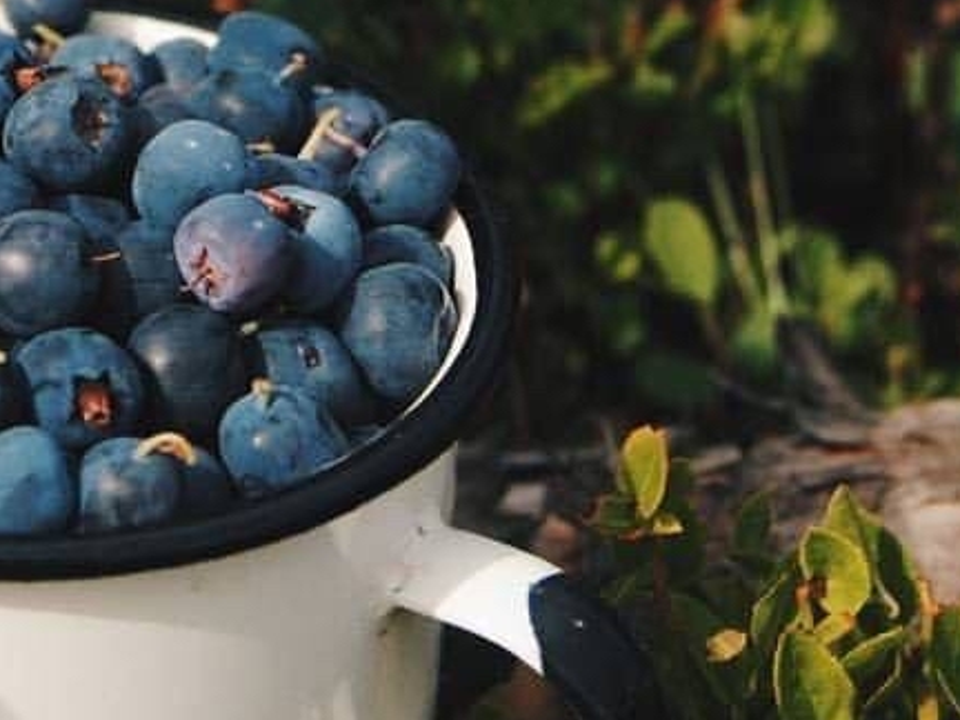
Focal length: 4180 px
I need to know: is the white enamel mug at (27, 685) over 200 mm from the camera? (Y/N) Y.
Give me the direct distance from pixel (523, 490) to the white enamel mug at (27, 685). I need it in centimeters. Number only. 11.0
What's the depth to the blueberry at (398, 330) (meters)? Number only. 0.360
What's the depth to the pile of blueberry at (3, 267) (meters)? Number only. 0.358
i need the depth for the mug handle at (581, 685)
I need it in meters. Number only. 0.347
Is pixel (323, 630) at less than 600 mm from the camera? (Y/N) Y.
